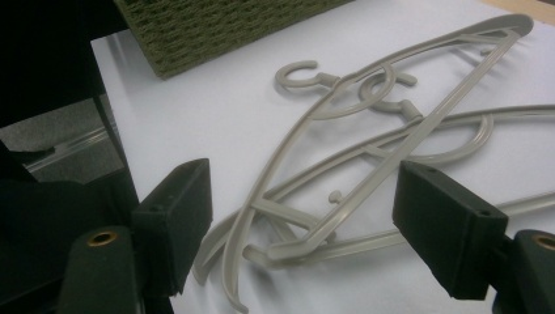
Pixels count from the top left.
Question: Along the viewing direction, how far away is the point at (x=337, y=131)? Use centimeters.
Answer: 27.9 centimeters.

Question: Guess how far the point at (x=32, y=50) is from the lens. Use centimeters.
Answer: 104.9 centimeters.

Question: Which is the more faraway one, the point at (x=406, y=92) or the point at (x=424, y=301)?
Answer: The point at (x=406, y=92).

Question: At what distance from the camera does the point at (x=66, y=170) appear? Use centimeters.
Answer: 112.1 centimeters.

